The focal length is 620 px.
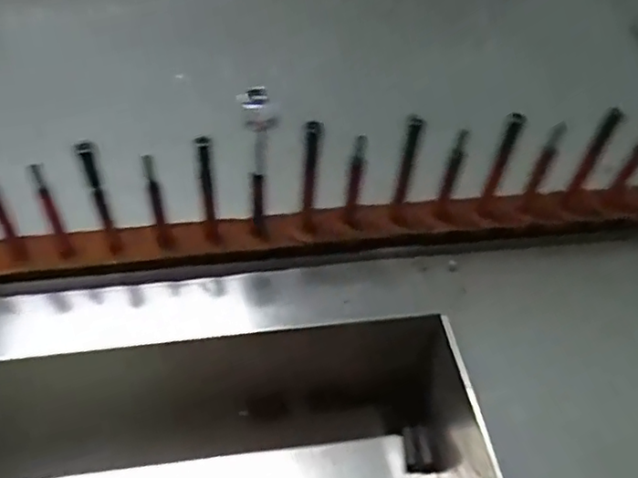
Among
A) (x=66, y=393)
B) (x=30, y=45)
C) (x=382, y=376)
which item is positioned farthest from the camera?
(x=30, y=45)

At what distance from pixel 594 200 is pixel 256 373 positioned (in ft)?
1.510

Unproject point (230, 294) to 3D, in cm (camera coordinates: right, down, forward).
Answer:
(-11.6, 7.2, 80.3)

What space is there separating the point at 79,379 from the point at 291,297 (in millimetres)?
310

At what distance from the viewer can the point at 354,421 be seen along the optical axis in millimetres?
740

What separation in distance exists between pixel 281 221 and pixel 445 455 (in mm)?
335

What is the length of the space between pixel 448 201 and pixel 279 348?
26.2cm

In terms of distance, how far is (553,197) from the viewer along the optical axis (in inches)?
29.77

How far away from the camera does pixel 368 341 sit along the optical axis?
70.6 centimetres

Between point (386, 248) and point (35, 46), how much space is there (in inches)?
26.02

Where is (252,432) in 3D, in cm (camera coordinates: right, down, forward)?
(-8.3, 24.2, 77.0)

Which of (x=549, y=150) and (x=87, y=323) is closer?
(x=549, y=150)

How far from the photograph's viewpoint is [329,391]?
738 mm

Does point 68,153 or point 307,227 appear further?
point 68,153

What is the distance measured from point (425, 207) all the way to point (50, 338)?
47.6cm

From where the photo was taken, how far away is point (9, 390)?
78.3cm

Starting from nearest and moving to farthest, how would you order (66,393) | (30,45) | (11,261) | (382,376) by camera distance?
(11,261) < (382,376) < (66,393) < (30,45)

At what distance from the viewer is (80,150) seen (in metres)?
0.543

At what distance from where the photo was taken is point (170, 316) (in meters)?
0.792

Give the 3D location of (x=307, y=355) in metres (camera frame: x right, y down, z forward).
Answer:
(-0.014, 0.138, 0.734)

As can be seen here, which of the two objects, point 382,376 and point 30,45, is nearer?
point 382,376

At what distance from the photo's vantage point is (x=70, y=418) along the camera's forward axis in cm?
79.2

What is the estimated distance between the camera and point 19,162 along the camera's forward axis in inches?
38.90
